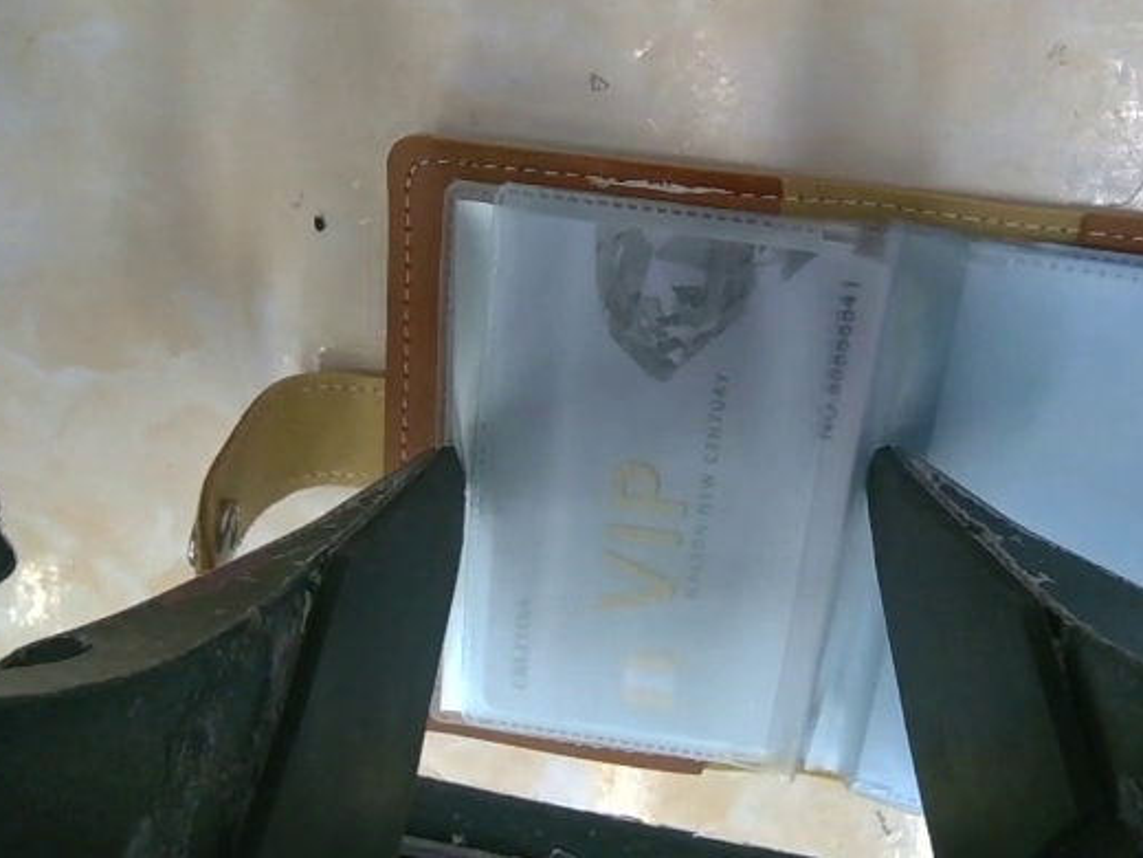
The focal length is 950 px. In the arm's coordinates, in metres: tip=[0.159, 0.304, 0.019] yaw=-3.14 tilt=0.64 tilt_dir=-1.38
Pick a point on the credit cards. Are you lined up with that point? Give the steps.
Credit cards: at (660, 438)
Spot straight below the gripper: (665, 467)
Gap right in the image ≈ 0.000 m
Gap up in the image ≈ 0.007 m
Image right, in the arm's axes = (cos(yaw), sin(yaw)) = (cos(-3.14), sin(-3.14)) = (-1.000, -0.002)
Image up, in the arm's axes = (-sin(yaw), cos(yaw)) = (0.002, -1.000)
Move = gap right × image right + gap up × image up = 0.000 × (-1.000, -0.002) + 0.007 × (0.002, -1.000) = (0.000, -0.007) m
Goal = tip + move = (0.159, 0.304) + (0.000, -0.007) = (0.159, 0.297) m
Length of the move = √(0.000² + (-0.007)²) = 0.007 m
Lined up (within 0.02 m)? 0.007 < 0.02, so yes
